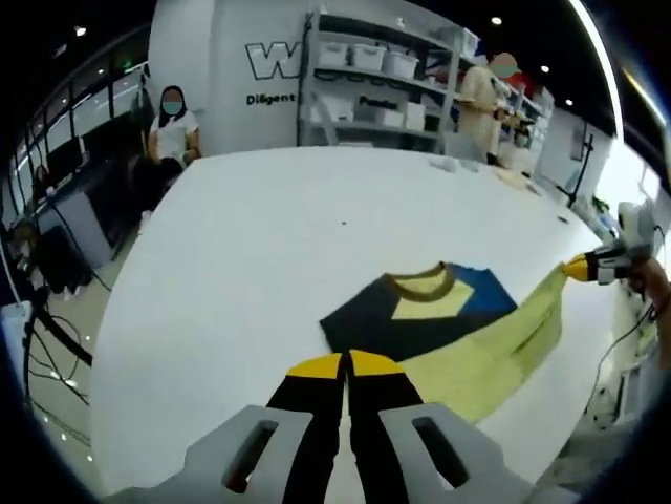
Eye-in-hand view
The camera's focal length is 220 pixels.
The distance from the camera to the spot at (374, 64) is 145 cm.
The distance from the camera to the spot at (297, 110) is 206 cm.
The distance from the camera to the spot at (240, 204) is 47 cm.
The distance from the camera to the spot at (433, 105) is 234 cm.
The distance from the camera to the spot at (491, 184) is 84 cm.
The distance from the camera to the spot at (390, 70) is 152 cm.
